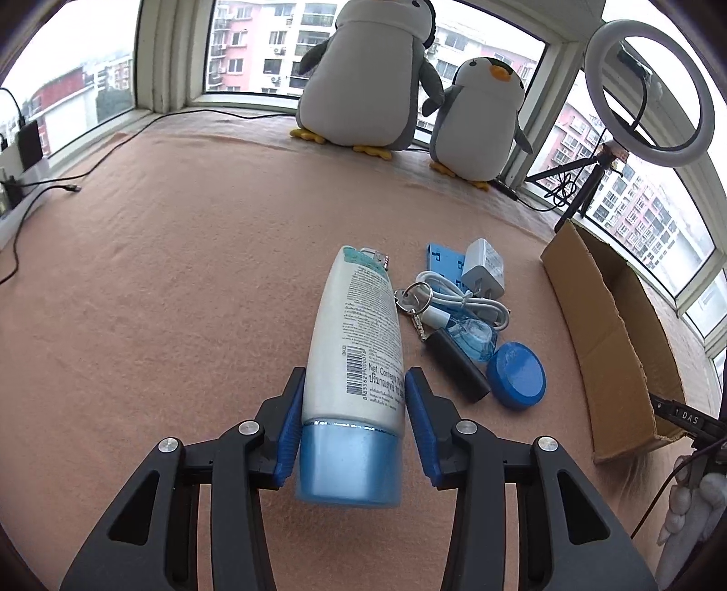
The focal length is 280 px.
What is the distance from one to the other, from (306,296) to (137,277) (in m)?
0.12

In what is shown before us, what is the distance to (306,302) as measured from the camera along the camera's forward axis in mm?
172

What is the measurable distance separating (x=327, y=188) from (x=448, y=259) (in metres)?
0.14

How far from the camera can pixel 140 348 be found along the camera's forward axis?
4.88 inches

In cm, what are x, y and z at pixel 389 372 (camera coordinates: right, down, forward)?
(1.2, 2.6, 10.1)

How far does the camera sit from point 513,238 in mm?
298

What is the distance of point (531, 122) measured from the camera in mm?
332

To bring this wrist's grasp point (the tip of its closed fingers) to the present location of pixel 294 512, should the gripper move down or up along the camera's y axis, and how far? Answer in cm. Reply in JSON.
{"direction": "down", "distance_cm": 6.1}

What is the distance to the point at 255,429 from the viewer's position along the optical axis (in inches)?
2.89

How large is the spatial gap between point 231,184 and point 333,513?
10.83 inches

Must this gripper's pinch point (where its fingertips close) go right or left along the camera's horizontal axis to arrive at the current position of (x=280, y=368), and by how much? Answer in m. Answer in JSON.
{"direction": "left", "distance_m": 0.041}

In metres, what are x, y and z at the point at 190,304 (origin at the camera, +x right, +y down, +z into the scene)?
(-0.104, 0.002, 0.150)

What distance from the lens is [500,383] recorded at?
154 mm

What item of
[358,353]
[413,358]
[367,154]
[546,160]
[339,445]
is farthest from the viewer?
[546,160]

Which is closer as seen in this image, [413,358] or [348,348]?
[348,348]

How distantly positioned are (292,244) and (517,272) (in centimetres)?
21.9

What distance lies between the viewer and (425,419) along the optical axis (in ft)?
0.27

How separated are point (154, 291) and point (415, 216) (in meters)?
0.24

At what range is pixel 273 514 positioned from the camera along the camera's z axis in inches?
3.73

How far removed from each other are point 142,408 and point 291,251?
144 mm

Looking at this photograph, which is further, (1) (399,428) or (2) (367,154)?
(2) (367,154)

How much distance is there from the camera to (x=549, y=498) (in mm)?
43

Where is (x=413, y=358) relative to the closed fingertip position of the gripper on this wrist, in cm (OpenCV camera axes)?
(3.4, -0.1, 3.4)

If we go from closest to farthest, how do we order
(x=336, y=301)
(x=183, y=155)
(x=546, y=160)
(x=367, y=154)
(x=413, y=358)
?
(x=336, y=301) → (x=413, y=358) → (x=183, y=155) → (x=367, y=154) → (x=546, y=160)

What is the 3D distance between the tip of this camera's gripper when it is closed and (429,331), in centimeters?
6.9

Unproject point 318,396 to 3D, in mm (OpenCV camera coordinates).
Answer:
(-14, 33, 92)

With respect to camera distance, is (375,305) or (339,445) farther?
(375,305)
